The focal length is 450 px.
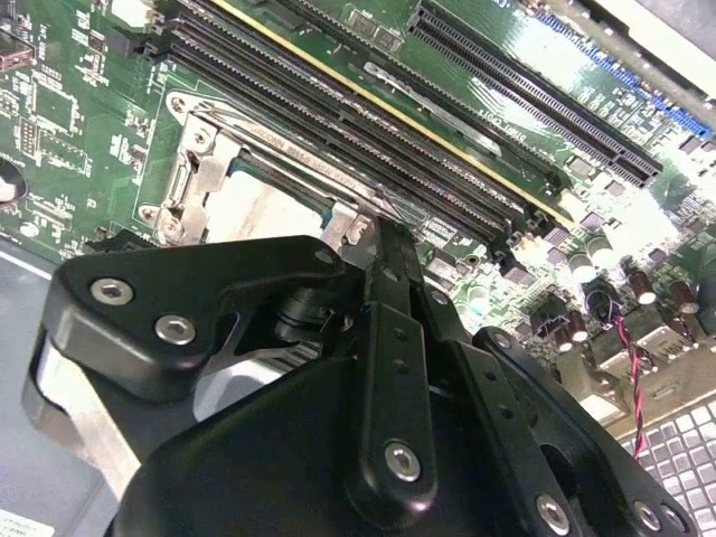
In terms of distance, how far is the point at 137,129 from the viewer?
6.74 inches

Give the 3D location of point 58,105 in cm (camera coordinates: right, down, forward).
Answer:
(-11.6, -6.2, 17.1)

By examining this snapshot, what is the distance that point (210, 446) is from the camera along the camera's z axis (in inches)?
2.41

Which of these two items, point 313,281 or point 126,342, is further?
point 313,281

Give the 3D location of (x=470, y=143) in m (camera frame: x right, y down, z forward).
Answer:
(0.038, -0.041, 0.148)

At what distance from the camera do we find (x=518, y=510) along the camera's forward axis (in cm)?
6.4

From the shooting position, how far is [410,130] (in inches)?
5.87

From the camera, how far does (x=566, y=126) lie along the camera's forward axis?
0.440ft

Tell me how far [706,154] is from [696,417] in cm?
9.1

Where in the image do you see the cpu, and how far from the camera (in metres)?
[262, 207], 0.174 metres

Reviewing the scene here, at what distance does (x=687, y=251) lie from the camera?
0.162 metres

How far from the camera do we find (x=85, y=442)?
74 mm

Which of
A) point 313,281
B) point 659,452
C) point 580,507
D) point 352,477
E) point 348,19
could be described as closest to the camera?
point 352,477

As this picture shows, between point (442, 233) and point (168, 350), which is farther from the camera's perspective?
point (442, 233)

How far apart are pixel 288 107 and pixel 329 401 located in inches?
4.32

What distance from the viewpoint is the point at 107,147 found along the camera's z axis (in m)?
0.179

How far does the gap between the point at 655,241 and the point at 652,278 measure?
1.7 cm

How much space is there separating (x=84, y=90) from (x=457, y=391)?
0.558ft
